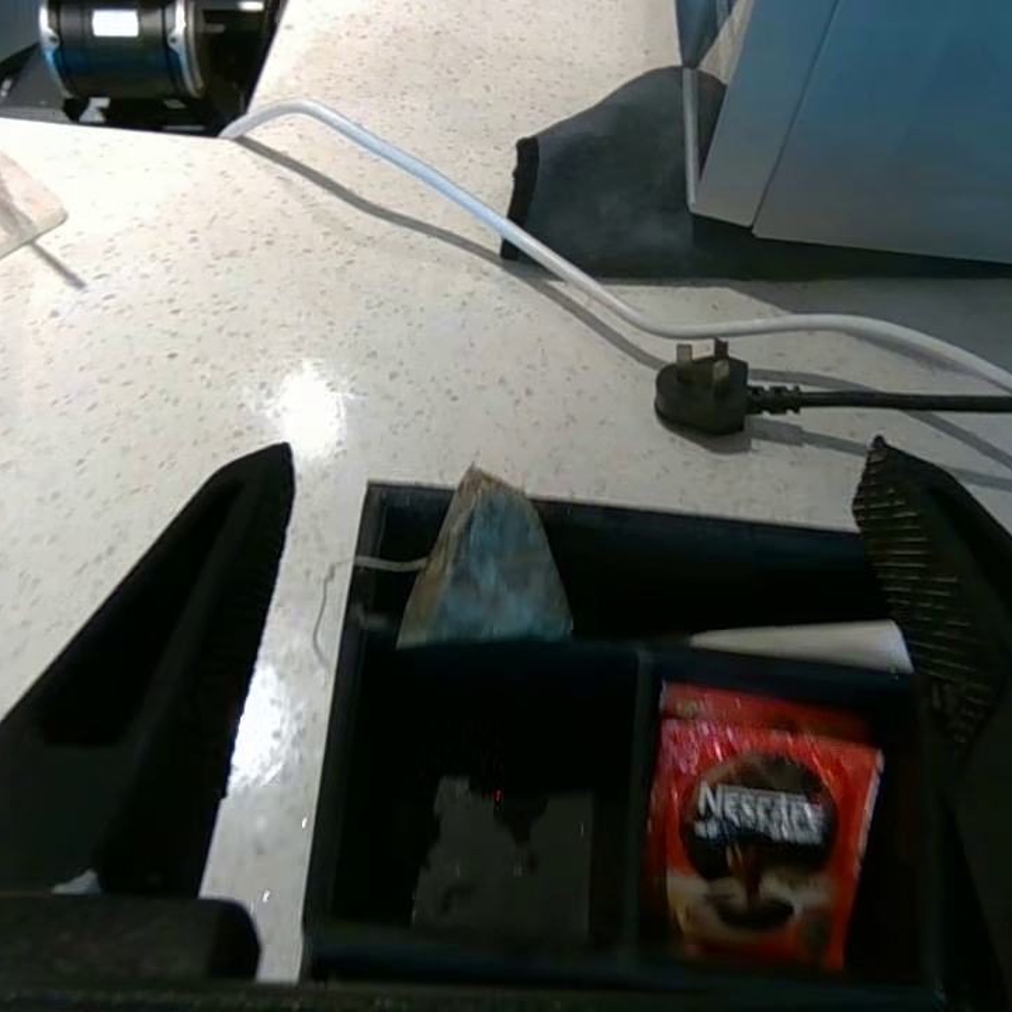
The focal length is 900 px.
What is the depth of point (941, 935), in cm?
23.2
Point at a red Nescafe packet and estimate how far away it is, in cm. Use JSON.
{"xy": [763, 799], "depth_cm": 26.1}
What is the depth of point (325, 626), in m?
0.33
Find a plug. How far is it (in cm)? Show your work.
Location: (702, 384)
Edge pixels: (657, 387), (748, 387)
Apparent span = 748 − 657 = 91 px
Physical span ≈ 3.8 cm
Distance = focal length × physical span / apparent span = 900 × 3.8 / 91 = 37.6 cm
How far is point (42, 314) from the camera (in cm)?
38.7
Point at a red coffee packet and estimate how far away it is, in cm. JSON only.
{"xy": [689, 700], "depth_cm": 26.3}
